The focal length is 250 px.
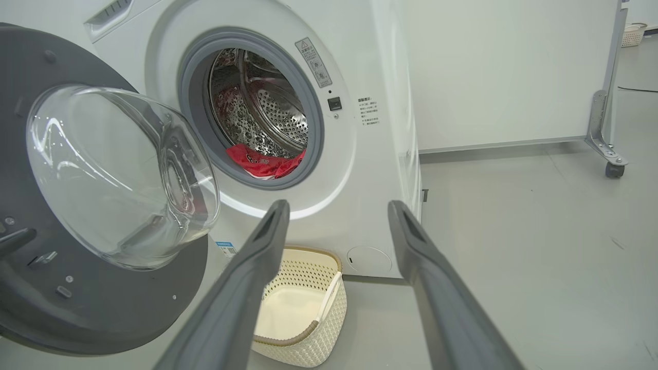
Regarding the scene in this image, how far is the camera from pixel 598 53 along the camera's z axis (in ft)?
2.130

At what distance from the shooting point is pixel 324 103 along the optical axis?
41.6 cm

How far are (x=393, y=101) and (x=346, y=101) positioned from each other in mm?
72

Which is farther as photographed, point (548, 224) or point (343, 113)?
point (548, 224)

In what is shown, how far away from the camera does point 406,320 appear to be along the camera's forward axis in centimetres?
50.7

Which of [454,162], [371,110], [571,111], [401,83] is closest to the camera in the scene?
[371,110]

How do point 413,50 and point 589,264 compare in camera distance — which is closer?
point 589,264

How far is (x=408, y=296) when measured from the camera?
550 millimetres

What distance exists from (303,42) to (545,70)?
2.499 feet

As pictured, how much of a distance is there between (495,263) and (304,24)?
2.015 ft

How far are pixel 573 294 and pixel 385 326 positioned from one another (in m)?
0.361

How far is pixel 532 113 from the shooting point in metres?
0.785

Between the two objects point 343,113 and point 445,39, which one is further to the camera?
point 445,39

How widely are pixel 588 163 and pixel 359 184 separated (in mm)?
799

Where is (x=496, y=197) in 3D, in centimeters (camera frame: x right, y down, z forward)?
(50.4, 4.3, 74.3)

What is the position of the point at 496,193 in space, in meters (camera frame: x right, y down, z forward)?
(0.511, 0.035, 0.754)

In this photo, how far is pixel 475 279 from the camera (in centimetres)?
54.3

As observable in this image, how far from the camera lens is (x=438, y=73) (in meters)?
0.809

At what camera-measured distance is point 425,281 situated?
7.0 centimetres

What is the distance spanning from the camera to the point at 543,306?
455 millimetres

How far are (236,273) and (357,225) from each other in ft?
1.507

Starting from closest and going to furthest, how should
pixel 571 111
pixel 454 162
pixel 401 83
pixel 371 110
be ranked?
pixel 371 110 → pixel 401 83 → pixel 571 111 → pixel 454 162

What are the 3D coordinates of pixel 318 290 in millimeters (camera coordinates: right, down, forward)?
(-19, 257, 605)
